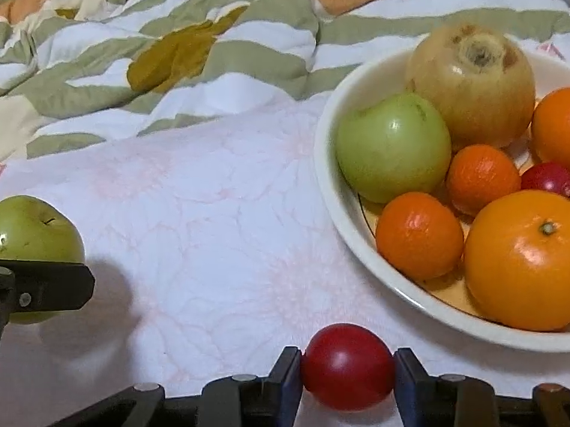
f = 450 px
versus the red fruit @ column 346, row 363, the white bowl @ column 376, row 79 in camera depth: farther
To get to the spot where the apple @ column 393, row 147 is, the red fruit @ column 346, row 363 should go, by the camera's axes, 2.0 cm right, 7.8 cm up and 5.3 cm forward.
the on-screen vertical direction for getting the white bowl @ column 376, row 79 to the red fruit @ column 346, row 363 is down
